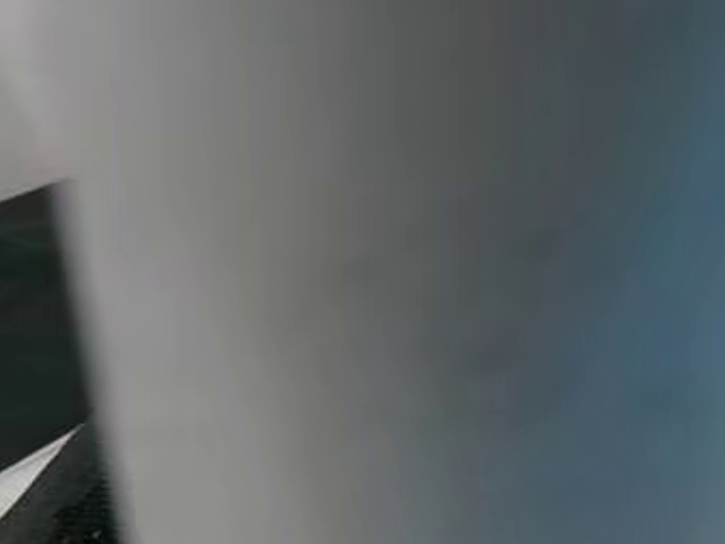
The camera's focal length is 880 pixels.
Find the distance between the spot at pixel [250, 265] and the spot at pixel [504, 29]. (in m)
approx. 0.027 metres
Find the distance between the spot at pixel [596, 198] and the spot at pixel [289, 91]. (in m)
approx. 0.024 metres
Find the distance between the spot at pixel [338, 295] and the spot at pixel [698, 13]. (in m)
approx. 0.034 metres
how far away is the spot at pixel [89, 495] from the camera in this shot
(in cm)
approx. 7.5 centimetres
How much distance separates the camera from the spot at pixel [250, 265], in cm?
approx. 7.1 centimetres
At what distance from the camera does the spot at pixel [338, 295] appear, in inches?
approx. 2.7 inches
